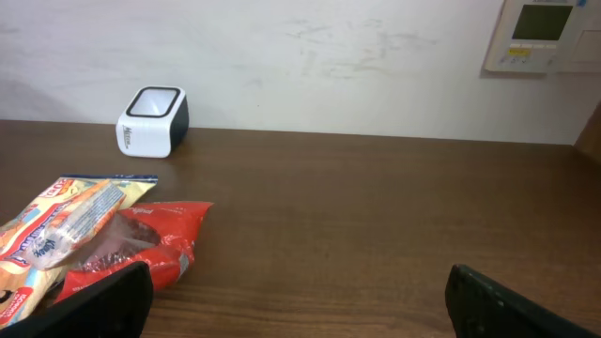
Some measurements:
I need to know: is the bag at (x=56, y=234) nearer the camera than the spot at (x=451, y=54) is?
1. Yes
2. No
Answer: 1.
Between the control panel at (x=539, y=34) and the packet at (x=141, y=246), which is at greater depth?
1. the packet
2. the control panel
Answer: 2.
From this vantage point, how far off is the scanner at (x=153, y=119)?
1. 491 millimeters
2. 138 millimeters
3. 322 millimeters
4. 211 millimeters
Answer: 1.
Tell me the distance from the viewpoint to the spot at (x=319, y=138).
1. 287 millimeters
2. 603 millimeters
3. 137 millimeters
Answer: 2.
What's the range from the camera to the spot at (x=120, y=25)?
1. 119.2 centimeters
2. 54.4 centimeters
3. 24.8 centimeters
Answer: 2.
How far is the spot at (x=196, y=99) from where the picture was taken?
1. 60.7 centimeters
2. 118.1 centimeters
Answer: 1.
